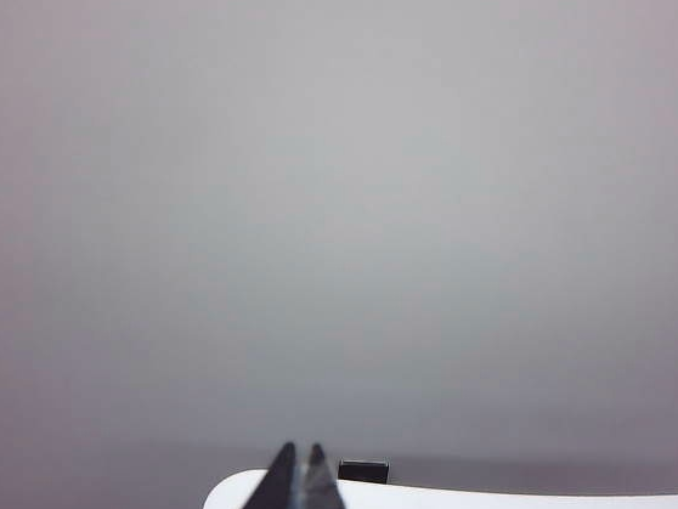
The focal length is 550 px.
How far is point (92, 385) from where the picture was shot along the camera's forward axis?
875mm

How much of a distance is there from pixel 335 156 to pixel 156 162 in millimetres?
242

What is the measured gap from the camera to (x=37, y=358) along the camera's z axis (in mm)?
853

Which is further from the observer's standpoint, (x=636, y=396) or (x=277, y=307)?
(x=636, y=396)

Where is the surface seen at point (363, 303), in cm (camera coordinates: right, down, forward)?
(3.8, 7.4, 83.9)

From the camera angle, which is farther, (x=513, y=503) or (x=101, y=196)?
(x=101, y=196)

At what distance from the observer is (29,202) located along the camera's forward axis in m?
0.766

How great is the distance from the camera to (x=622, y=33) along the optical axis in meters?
0.708

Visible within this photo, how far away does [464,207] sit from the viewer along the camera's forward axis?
0.786 metres

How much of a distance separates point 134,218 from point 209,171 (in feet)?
0.412

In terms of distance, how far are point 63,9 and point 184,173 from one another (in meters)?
0.239

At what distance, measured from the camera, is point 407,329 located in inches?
33.81

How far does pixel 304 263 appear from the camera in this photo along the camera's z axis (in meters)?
0.810

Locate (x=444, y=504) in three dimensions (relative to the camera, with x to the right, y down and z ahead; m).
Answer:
(0.100, 0.238, 0.528)

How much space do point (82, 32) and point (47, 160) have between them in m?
0.176

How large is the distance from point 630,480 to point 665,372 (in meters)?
0.226

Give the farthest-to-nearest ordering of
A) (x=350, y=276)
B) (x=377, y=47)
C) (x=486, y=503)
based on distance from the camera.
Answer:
(x=350, y=276)
(x=377, y=47)
(x=486, y=503)

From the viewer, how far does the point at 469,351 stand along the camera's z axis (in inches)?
34.53

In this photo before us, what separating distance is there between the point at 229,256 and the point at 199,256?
41mm

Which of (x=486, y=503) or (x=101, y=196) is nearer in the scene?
(x=486, y=503)

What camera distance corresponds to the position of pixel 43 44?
0.697 meters

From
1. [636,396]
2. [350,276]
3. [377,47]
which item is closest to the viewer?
[377,47]

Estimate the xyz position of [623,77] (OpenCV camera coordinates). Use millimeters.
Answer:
(382, -238, 729)
